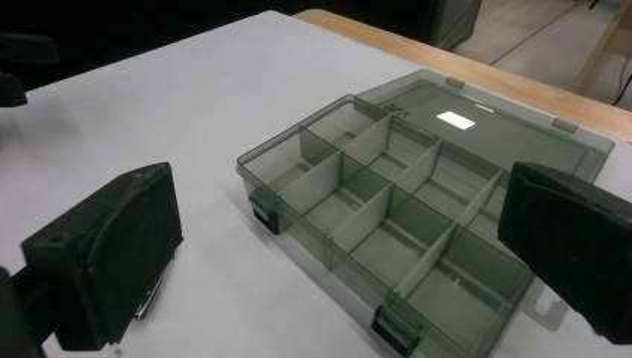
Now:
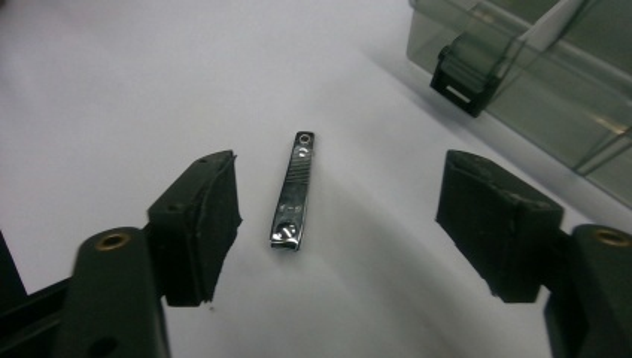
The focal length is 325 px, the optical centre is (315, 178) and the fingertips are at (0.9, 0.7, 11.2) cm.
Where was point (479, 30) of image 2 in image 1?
[262, 188]
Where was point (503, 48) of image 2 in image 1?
[272, 197]
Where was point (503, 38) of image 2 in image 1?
[271, 192]
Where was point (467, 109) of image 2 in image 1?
[270, 230]
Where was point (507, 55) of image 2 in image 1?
[275, 201]
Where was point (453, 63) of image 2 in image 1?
[255, 204]
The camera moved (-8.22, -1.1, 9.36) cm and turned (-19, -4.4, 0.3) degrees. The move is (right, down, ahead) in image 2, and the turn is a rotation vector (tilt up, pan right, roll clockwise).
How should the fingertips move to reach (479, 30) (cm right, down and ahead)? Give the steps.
In image 1: (262, 188)
Lens distortion: small
Without the rotation = (262, 188) rotated by (19, 4.4, -0.3) degrees = (286, 78)
Parallax in x = 286 - 479 = -193 px
Pixels from centre = 286 - 315 = -29 px
Depth = (focal length * move right - pixels from centre * move ahead) / parallax = (325 * (-8.22) - (-29) * 9.36) / (-193) = (-2671.5 - (-271.44)) / (-193) = -2400.06 / (-193) = 12.4 cm
Right of the camera = (x - centre x) * depth / focal length = (479 - 315) * 12.4 / 325 = 6.3 cm
Down from the camera = (y - centre y) * depth / focal length = (30 - 178) * 12.4 / 325 = -5.6 cm
From the fingertips = (right, down, depth) - fingertips = (6.3, -5.6, 12.4) - (0.9, 0.7, 11.2) = (5.4, -6.3, 1.2) cm
Would the fingertips close on that exact spot? no
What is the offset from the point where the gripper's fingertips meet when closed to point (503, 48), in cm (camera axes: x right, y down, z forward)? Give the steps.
In image 1: (272, 197)
Lens distortion: small
Without the rotation = (272, 197) rotated by (19, 4.4, -0.3) degrees = (296, 87)
Parallax in x = 296 - 503 = -207 px
Pixels from centre = 296 - 315 = -19 px
Depth = (focal length * move right - pixels from centre * move ahead) / parallax = (325 * (-8.22) - (-19) * 9.36) / (-207) = (-2671.5 - (-177.84)) / (-207) = -2493.66 / (-207) = 12.0 cm
Right of the camera = (x - centre x) * depth / focal length = (503 - 315) * 12.0 / 325 = 6.9 cm
Down from the camera = (y - centre y) * depth / focal length = (48 - 178) * 12.0 / 325 = -4.8 cm
From the fingertips = (right, down, depth) - fingertips = (6.9, -4.8, 12.0) - (0.9, 0.7, 11.2) = (6.0, -5.5, 0.8) cm
Would the fingertips close on that exact spot? no
